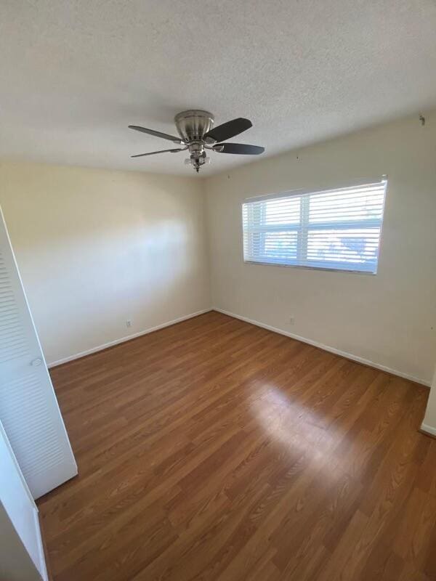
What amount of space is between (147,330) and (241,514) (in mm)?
2690

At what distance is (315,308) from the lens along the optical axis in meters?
2.82

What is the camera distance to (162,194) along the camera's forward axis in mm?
3389

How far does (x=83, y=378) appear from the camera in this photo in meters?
2.56

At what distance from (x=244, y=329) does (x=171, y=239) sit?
6.03ft

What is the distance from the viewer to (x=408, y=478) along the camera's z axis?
4.62 feet

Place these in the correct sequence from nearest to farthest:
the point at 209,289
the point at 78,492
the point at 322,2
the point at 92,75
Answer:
the point at 322,2 < the point at 92,75 < the point at 78,492 < the point at 209,289

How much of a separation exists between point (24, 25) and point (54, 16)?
137mm

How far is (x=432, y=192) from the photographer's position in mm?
1854

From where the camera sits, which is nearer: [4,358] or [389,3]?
[389,3]

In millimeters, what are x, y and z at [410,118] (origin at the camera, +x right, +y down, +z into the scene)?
(1578, -1411, 1850)

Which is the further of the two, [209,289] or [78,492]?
[209,289]

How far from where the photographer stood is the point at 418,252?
198cm

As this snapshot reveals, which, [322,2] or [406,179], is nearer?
[322,2]

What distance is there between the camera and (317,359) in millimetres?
2625

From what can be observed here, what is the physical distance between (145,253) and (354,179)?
2.74 metres

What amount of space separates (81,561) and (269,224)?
331cm

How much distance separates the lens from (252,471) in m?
1.49

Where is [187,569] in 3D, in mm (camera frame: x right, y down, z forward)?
(-148, 1339, 1079)

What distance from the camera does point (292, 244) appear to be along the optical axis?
114 inches

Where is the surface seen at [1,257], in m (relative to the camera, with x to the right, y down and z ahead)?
(-1.05, -0.16, 1.09)

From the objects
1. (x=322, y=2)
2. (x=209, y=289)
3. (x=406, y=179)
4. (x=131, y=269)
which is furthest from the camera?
(x=209, y=289)

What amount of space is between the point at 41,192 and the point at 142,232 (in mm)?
1180
